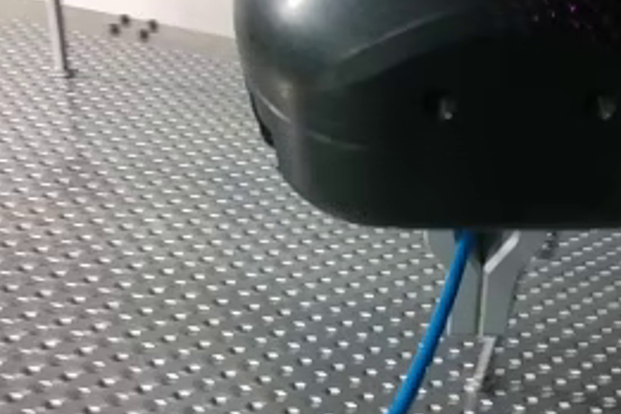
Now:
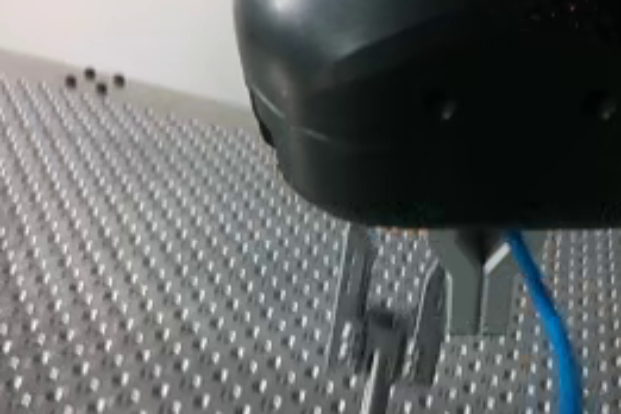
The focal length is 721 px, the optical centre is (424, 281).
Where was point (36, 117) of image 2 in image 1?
[108, 68]
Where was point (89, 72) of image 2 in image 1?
[124, 20]
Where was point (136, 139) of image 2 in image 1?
[200, 83]
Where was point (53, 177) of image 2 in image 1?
[155, 122]
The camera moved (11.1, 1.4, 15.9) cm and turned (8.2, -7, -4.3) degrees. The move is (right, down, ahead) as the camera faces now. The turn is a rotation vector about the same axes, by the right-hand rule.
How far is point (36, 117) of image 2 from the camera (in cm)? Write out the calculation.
In image 1: (108, 68)
Lens distortion: small
With the camera's turn undone = (108, 68) rotated by (-8.2, 7, 4.3) degrees = (228, 165)
Disparity in x = 228 - 36 = 192 px
Pixels from centre = 228 - 424 = -196 px
Depth = (focal length · move right - pixels from centre · move ahead) / disparity = (721 · 11.1 - (-196) · 15.9) / 192 = (8003.1 - (-3116.4)) / 192 = 11119.5 / 192 = 57.9 cm
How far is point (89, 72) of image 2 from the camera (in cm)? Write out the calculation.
In image 1: (124, 20)
Lens distortion: small
With the camera's turn undone = (124, 20) rotated by (-8.2, 7, 4.3) degrees = (247, 123)
Disparity in x = 247 - 89 = 158 px
Pixels from centre = 247 - 424 = -177 px
Depth = (focal length · move right - pixels from centre · move ahead) / disparity = (721 · 11.1 - (-177) · 15.9) / 158 = (8003.1 - (-2814.3)) / 158 = 10817.4 / 158 = 68.5 cm
